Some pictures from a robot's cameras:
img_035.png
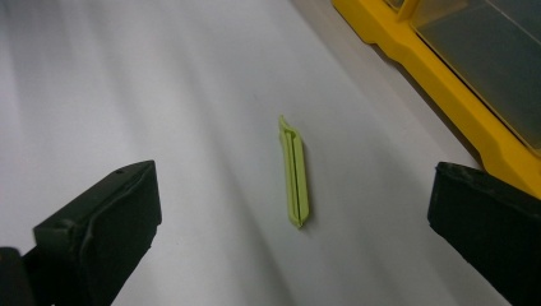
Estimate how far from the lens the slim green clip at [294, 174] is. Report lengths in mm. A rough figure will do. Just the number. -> 154
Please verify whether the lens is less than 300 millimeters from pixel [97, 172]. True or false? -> true
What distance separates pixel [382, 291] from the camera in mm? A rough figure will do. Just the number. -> 139
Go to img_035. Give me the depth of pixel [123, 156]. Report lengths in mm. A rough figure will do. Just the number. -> 171
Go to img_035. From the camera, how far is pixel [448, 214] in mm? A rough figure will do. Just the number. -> 83
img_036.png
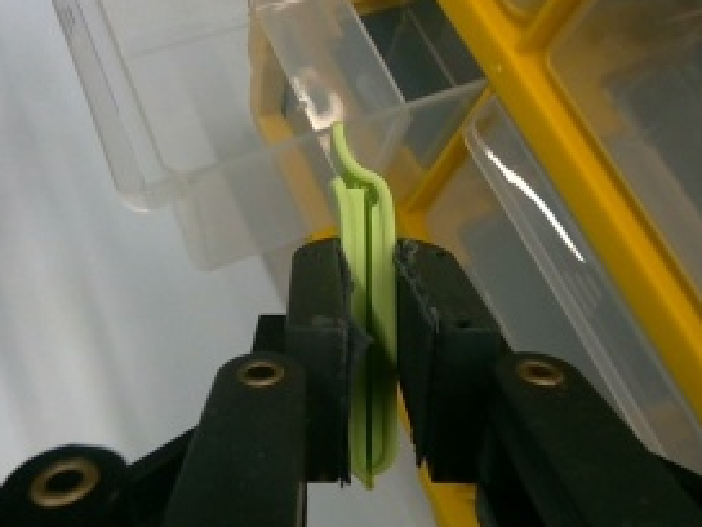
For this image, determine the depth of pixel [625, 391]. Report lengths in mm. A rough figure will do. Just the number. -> 156
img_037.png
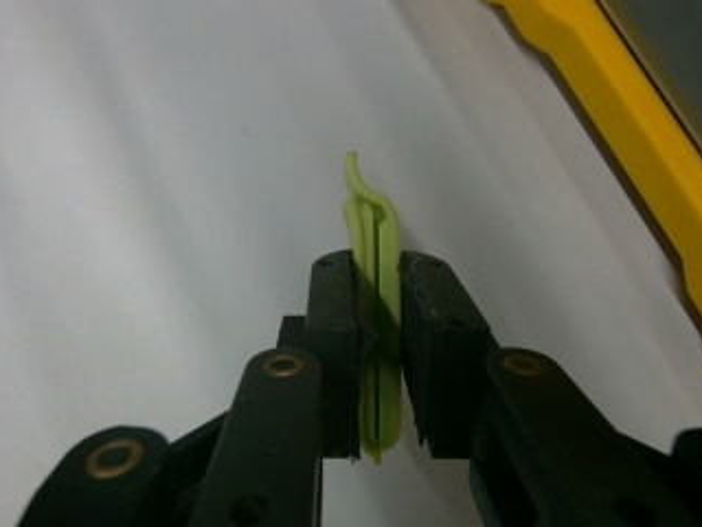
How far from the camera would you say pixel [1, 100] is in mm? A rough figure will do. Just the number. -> 151
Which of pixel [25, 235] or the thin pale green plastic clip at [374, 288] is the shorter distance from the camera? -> thin pale green plastic clip at [374, 288]
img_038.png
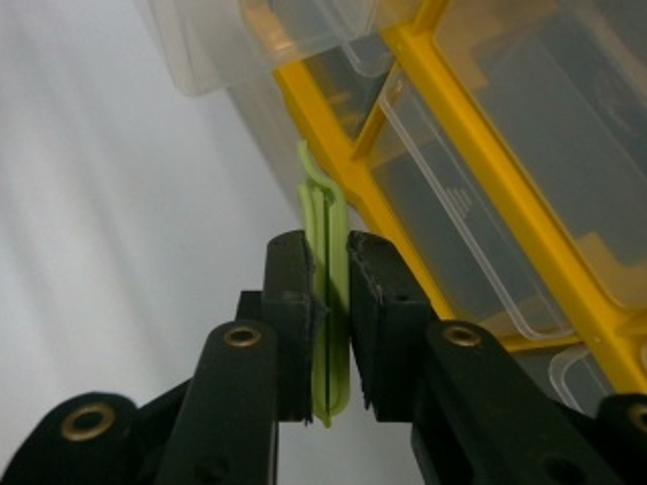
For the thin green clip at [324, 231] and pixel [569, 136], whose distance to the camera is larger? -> pixel [569, 136]
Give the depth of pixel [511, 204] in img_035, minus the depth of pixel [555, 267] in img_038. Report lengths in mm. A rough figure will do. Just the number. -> -82
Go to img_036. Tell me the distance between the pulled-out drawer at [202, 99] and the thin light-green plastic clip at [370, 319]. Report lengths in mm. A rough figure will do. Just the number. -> 319
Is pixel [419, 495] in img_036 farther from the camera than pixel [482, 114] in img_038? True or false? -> true
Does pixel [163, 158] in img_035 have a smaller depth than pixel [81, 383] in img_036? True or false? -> true
